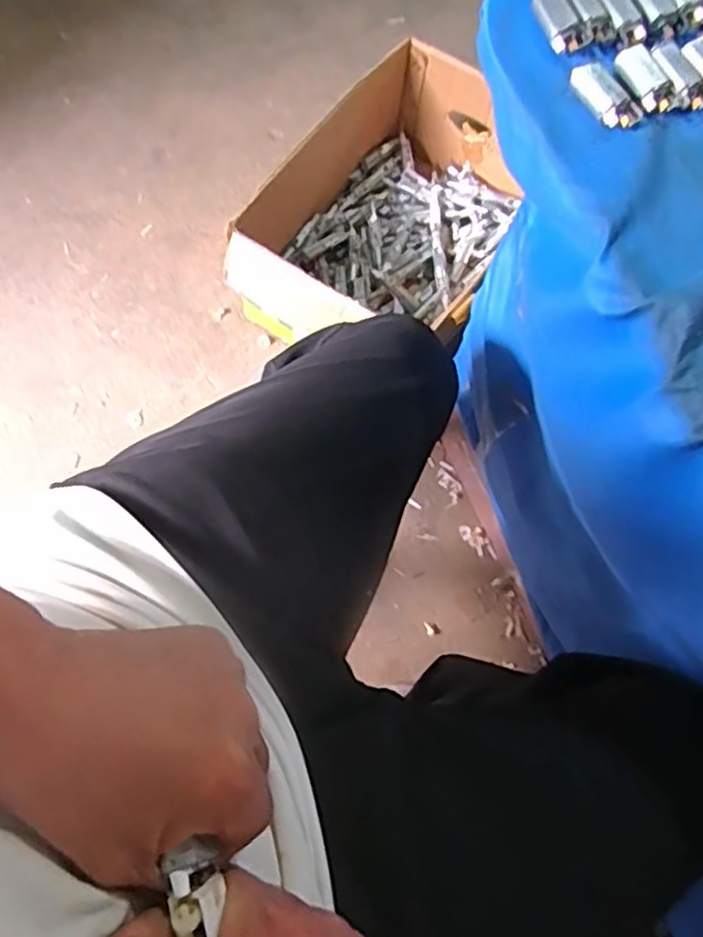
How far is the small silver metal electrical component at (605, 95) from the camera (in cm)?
41.0
